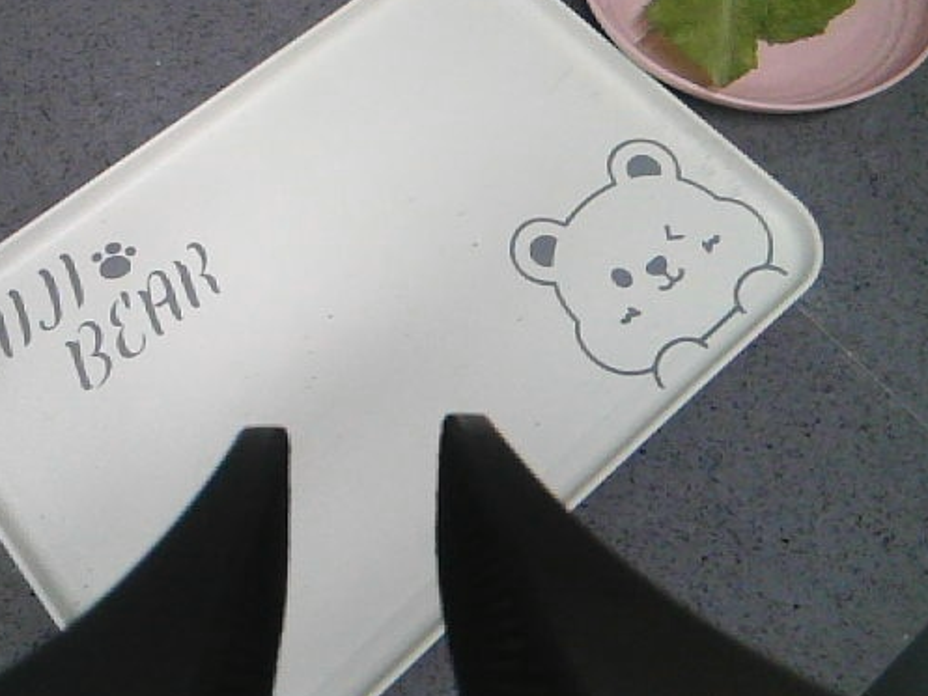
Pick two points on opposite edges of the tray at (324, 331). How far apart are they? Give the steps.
Real size ≈ 38.0 cm
Opposite edges: (42, 599), (616, 55)
Size in pixels = √((616 − 42)² + (599 − 55)²) = 791 px
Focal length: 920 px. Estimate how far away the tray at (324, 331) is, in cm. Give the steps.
Depth = focal length × real size / size in pixels = 920 × 38.0 / 791 = 44.2 cm
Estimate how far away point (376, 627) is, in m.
0.384
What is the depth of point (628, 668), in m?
0.066
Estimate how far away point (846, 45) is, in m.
0.502
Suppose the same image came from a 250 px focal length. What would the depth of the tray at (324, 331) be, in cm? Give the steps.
Depth = focal length × real size / size in pixels = 250 × 38.0 / 791 = 12.0 cm
